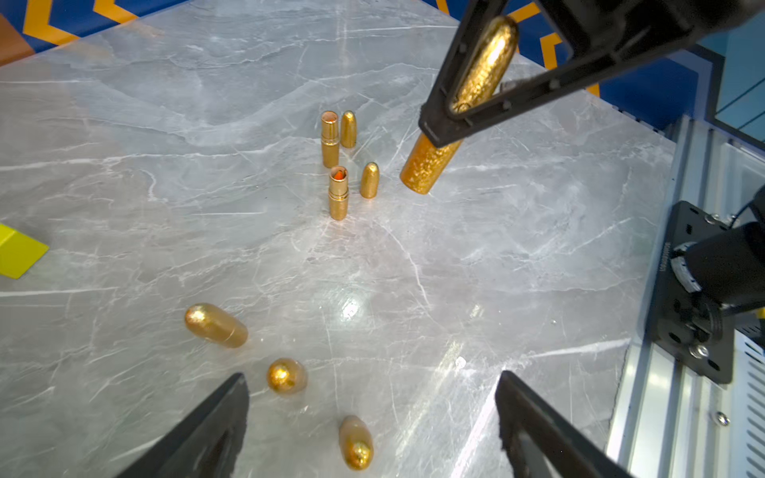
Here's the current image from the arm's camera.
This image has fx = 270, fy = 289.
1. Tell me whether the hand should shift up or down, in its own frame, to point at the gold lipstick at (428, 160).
Up
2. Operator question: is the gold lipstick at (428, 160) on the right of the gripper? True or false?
True
